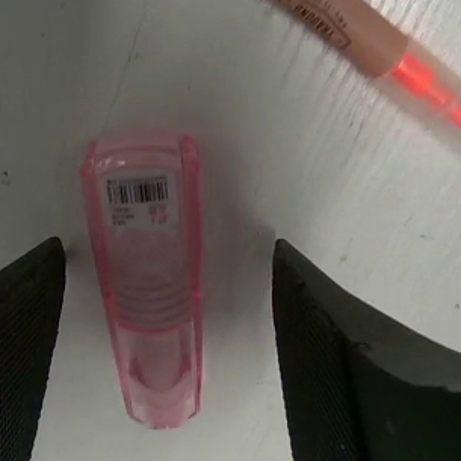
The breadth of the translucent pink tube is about 2.5cm.
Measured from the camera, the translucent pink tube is 14.3cm away.
